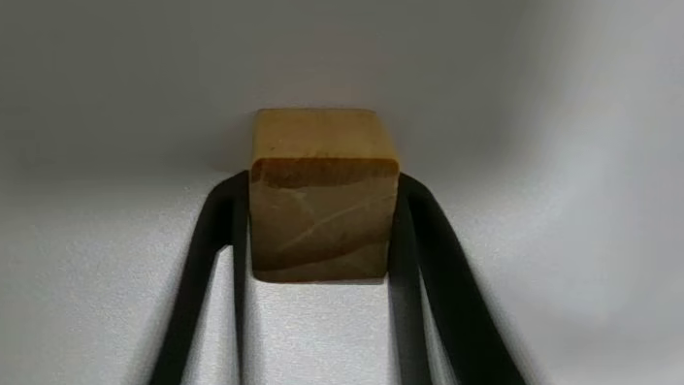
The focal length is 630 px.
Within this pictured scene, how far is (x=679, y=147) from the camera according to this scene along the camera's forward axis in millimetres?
161

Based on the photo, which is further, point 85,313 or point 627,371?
point 627,371

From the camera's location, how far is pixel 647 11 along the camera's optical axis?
144 mm

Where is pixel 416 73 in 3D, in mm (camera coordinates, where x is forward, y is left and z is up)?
(137, -15, 25)

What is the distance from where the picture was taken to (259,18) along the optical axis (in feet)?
0.410

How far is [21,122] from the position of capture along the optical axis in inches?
4.78

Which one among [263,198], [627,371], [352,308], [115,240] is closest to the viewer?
[263,198]

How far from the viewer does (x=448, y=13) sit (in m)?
0.134

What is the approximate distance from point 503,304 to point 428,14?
0.078m

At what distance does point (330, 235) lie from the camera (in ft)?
0.390

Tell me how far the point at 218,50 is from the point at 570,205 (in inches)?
3.60

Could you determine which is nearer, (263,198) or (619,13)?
(263,198)

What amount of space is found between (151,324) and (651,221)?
12.6 cm

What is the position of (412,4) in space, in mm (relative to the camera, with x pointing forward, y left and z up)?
(131, -14, 37)

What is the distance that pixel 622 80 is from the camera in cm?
14.9

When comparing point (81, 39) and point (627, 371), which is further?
point (627, 371)

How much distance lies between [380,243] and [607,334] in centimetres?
9.2

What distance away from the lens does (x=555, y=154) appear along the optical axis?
15.3cm

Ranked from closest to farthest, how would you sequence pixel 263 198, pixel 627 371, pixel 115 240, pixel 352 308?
pixel 263 198
pixel 115 240
pixel 352 308
pixel 627 371

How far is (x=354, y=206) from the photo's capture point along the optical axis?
0.117 metres

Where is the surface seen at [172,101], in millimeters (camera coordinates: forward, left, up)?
(127, 35, 19)

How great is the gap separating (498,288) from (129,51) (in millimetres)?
106

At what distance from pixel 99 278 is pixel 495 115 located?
9.6cm
